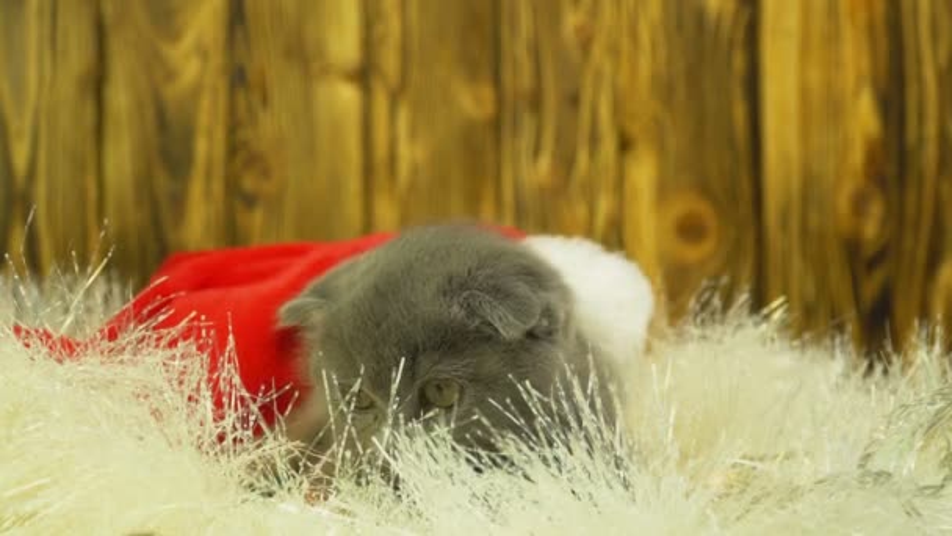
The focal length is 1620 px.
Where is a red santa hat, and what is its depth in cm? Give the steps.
Position in the image: (277, 275)
Opposite edges: (14, 331), (649, 289)
Apparent size = √((649 − 14)² + (331 − 289)²) = 636 px
Physical size ≈ 21.2 cm
Distance from the camera = focal length × physical size ÷ apparent size = 1620 × 21.2 ÷ 636 = 54.0 cm
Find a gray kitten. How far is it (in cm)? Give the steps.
Position in the image: (436, 336)
Opposite edges: (307, 361), (570, 311)
Apparent size = √((570 − 307)² + (361 − 311)²) = 268 px
Physical size ≈ 7.8 cm
Distance from the camera = focal length × physical size ÷ apparent size = 1620 × 7.8 ÷ 268 = 47.1 cm
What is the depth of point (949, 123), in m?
0.653
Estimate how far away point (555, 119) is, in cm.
64.9
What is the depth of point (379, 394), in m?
0.472
